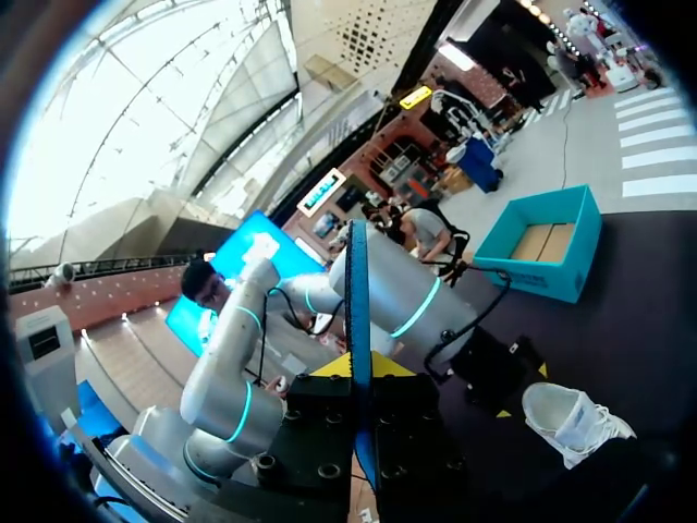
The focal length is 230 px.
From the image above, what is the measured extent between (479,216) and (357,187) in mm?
4425

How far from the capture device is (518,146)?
10.576 feet

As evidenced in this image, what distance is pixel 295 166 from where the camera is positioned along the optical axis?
6062 mm

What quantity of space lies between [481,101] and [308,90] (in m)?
4.861

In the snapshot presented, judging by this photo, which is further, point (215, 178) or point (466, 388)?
point (215, 178)

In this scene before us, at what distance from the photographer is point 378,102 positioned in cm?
583.1

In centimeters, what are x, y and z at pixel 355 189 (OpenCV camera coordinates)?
(-24.8, -239.2, 665.5)

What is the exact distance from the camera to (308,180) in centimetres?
665.5

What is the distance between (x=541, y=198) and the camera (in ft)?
1.849

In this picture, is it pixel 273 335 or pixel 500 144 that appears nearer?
pixel 273 335

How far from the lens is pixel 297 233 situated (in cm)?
667.7

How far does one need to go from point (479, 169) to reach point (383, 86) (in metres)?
4.625

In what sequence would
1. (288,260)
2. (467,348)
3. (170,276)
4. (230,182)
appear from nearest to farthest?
(467,348), (288,260), (170,276), (230,182)

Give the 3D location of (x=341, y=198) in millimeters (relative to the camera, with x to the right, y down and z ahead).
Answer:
(-673, -2086, 6671)

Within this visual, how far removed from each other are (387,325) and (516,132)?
5.899m

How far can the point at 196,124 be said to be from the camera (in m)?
3.078

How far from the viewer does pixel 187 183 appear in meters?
4.033

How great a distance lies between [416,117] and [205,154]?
5.897 m

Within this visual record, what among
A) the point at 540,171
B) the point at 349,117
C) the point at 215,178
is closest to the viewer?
the point at 540,171

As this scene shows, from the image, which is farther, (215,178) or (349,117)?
(349,117)

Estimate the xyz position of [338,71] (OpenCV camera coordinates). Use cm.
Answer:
(-70.3, -539.2, 454.1)

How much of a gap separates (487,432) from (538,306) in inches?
13.99

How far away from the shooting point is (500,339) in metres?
0.544
